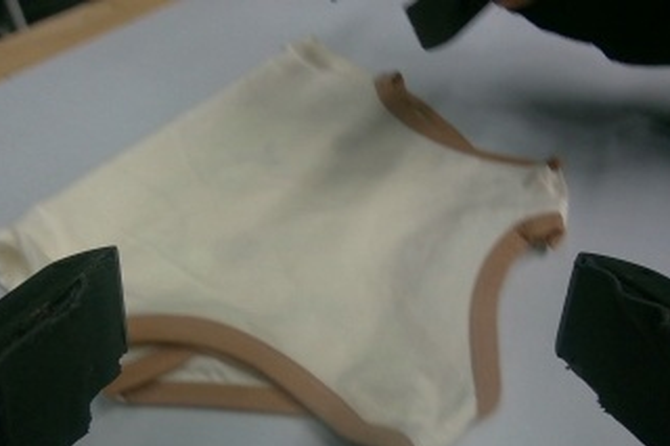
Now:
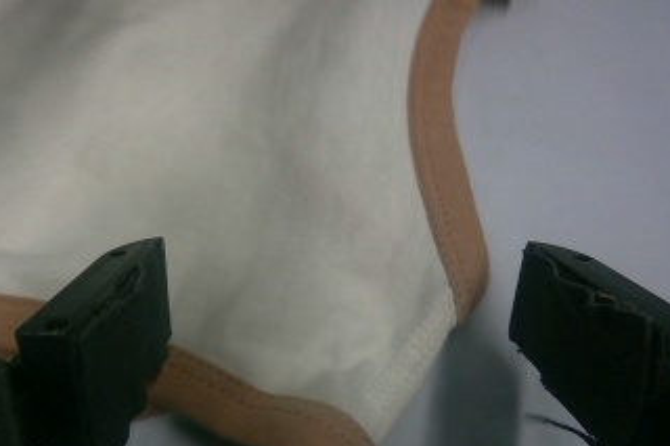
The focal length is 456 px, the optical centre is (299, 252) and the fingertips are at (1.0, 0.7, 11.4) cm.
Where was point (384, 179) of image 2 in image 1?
[450, 330]
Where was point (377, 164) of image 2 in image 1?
[448, 321]
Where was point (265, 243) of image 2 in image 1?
[380, 345]
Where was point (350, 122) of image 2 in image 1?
[438, 295]
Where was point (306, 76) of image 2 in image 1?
[418, 264]
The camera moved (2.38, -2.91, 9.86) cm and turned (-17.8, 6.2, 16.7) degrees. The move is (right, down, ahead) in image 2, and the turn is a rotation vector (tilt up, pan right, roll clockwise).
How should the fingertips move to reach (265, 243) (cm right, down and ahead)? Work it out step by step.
Same point in image 1: (380, 345)
Lens distortion: small
Without the rotation = (380, 345) rotated by (17.8, -6.2, -16.7) degrees = (332, 184)
Parallax in x = 332 − 265 = 67 px
Pixels from centre = 332 − 299 = 33 px
Depth = (focal length × move right − pixels from centre × move ahead) ÷ parallax = (456 × 2.38 − 33 × 9.86) ÷ 67 = (1085.28 − 325.38) ÷ 67 = 759.9 ÷ 67 = 11.3 cm
Right of the camera = (x − centre x) × depth ÷ focal length = (265 − 299) × 11.3 ÷ 456 = -0.8 cm
Down from the camera = (y − centre y) × depth ÷ focal length = (243 − 252) × 11.3 ÷ 456 = -0.2 cm
From the fingertips = (right, down, depth) − fingertips = (-0.8, -0.2, 11.3) − (1.0, 0.7, 11.4) = (-1.8, -0.9, -0.1) cm
Would closing now pinch that exact spot? yes
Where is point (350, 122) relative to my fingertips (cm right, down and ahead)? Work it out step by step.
Same point in image 1: (438, 295)
Lens distortion: small
Without the rotation = (438, 295) rotated by (17.8, -6.2, -16.7) degrees = (375, 119)
Parallax in x = 375 − 350 = 25 px
Pixels from centre = 375 − 299 = 76 px
Depth = (focal length × move right − pixels from centre × move ahead) ÷ parallax = (456 × 2.38 − 76 × 9.86) ÷ 25 = (1085.28 − 749.36) ÷ 25 = 335.92 ÷ 25 = 13.4 cm
Right of the camera = (x − centre x) × depth ÷ focal length = (350 − 299) × 13.4 ÷ 456 = 1.5 cm
Down from the camera = (y − centre y) × depth ÷ focal length = (122 − 252) × 13.4 ÷ 456 = -3.8 cm
From the fingertips = (right, down, depth) − fingertips = (1.5, -3.8, 13.4) − (1.0, 0.7, 11.4) = (0.5, -4.5, 2.0) cm
Would closing now pinch that exact spot? no
